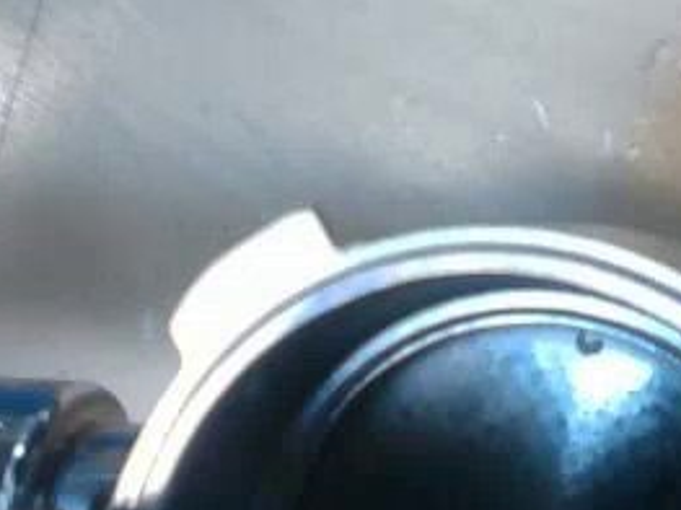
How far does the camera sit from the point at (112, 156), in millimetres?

I'd estimate 246 mm.

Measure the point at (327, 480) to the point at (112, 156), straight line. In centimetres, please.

I get 12.7 cm.

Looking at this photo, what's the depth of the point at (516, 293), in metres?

About 0.117 m.

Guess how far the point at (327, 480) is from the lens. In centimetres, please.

Approximately 12.8 cm.

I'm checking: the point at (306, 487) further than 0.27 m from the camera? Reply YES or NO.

NO

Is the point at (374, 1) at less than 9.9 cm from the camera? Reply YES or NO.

NO

